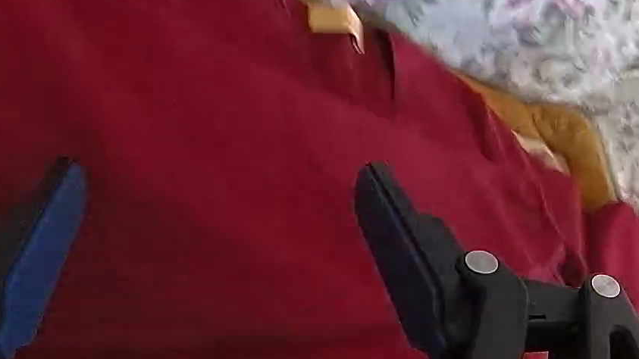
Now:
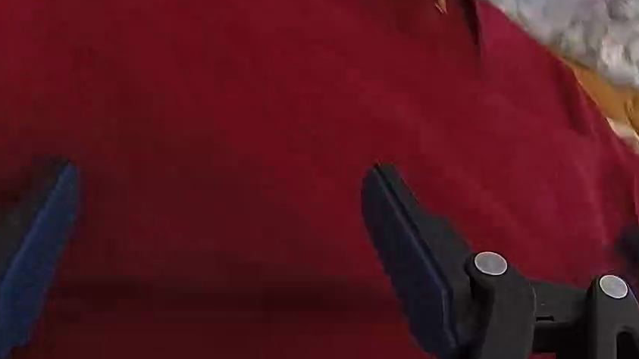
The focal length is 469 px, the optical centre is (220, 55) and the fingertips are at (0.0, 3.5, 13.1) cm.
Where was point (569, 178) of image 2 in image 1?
[481, 196]
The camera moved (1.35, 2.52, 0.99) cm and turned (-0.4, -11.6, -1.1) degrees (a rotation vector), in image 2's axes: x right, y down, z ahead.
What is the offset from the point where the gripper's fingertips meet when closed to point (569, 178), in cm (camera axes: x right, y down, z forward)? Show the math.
Same point in image 1: (481, 196)
Lens distortion: too large to triangulate
Estimated depth ≈ 20.4 cm
Right of the camera ≈ 19.8 cm
Down from the camera ≈ 7.0 cm
Offset = (right, down, depth) − fingertips = (19.8, 7.0, 20.4) − (0.0, 3.5, 13.1) = (19.8, 3.5, 7.3) cm
Would the fingertips close on that exact spot? no
